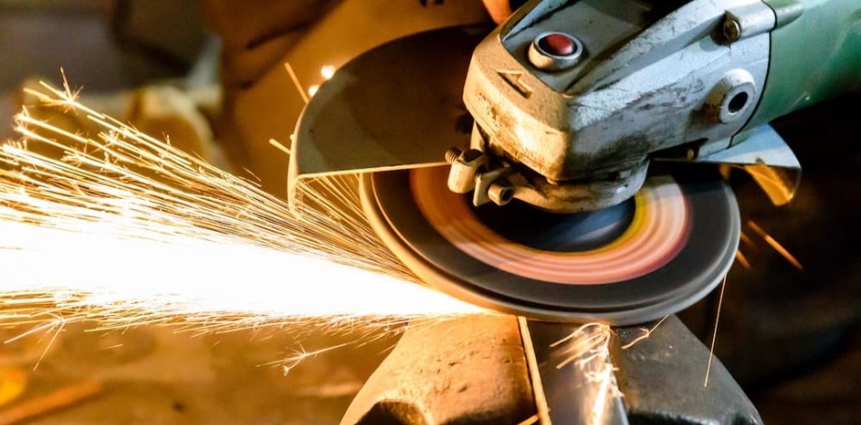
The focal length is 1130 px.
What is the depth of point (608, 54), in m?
0.333
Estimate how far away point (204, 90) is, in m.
0.521
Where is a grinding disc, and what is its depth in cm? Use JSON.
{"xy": [561, 249], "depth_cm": 37.7}
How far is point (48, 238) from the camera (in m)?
0.460
